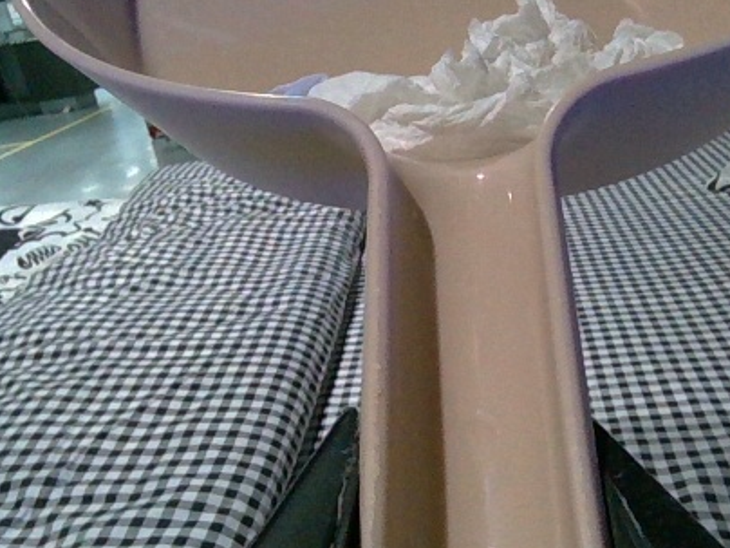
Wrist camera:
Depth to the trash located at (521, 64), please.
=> 168 mm.
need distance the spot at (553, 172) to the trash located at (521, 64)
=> 75 mm.
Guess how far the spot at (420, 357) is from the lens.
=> 97 mm.
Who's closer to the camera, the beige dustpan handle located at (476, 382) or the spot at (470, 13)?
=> The beige dustpan handle located at (476, 382).
